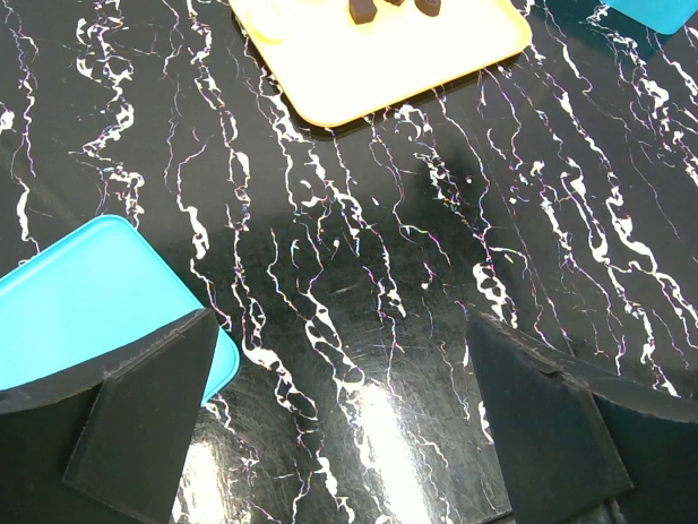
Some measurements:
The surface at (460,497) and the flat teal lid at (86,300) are 34.4 cm apart.
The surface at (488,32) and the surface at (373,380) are 43.0 cm apart.
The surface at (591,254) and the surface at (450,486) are 26.3 cm apart.
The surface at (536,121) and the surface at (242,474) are 45.9 cm apart.
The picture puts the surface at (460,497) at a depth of 34.6 cm.
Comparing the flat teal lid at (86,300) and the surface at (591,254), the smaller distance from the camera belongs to the flat teal lid at (86,300).
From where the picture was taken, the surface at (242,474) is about 33.4 cm away.
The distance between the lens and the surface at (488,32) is 52.5 cm.
